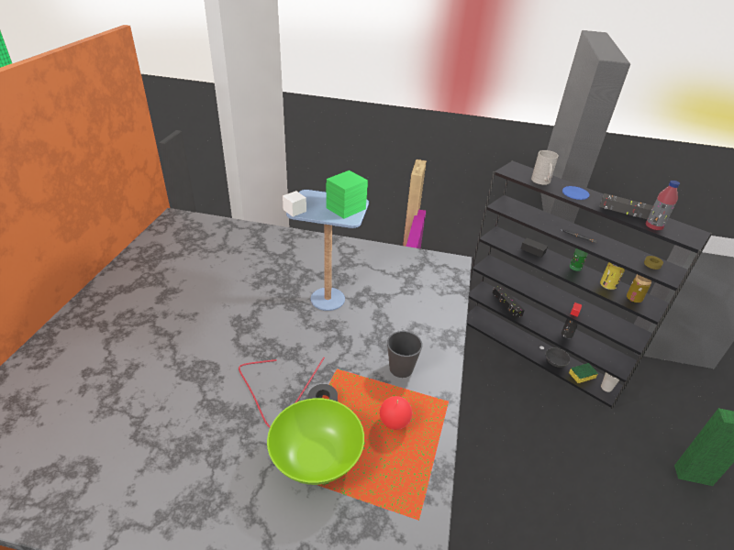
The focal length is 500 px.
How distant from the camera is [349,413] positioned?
1027mm

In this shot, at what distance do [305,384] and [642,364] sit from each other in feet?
6.503

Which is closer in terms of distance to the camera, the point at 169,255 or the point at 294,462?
the point at 294,462

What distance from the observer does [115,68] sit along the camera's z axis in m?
1.349

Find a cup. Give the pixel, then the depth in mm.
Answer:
(405, 347), 1201 mm

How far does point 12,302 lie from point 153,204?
579 mm

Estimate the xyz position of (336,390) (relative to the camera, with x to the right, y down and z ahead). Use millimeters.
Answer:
(-70, 261, 1141)

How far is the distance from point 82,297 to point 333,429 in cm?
79.5

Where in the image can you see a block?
[346, 194]

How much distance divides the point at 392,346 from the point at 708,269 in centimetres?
170.4

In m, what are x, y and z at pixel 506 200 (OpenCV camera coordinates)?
(0.625, -0.336, 2.263)

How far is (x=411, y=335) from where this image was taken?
117.8 centimetres

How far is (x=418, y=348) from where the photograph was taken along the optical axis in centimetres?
116.4

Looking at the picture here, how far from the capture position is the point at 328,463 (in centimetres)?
99.2

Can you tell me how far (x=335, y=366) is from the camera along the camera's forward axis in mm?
1197

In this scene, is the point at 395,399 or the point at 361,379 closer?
the point at 395,399

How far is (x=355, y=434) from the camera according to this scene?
100.9 centimetres

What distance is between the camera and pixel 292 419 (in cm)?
103.1

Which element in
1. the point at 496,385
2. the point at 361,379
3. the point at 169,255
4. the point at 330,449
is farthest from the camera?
the point at 496,385

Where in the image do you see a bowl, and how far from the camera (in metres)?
[316,441], 1.029 metres
